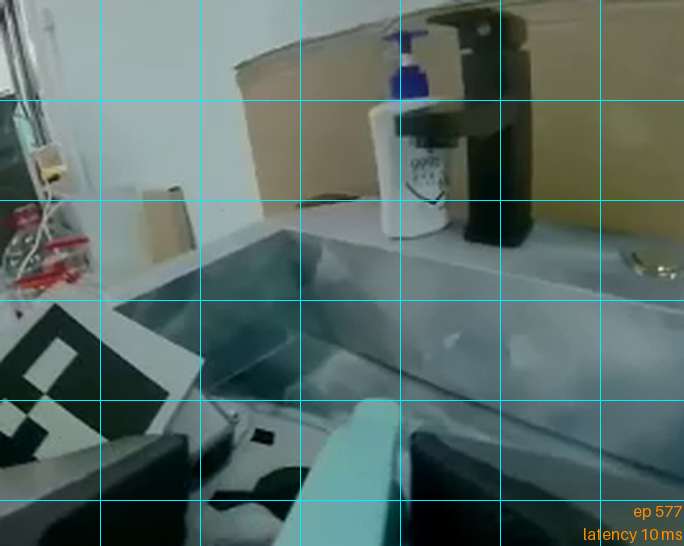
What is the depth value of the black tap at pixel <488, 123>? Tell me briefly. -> Approximately 223 mm.
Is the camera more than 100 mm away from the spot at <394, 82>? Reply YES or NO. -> YES.
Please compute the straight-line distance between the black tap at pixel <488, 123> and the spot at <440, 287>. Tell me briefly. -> Looks like 140 mm.
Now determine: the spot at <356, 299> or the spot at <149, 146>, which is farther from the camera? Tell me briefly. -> The spot at <149, 146> is more distant.
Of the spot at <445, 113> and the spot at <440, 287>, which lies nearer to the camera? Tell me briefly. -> I'd say the spot at <445, 113>.
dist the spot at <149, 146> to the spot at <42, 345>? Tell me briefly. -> I get 1038 mm.
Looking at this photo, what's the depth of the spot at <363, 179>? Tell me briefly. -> Estimated at 513 mm.
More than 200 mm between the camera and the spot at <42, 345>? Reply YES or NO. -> NO.
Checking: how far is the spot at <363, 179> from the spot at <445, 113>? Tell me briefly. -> It's about 324 mm.
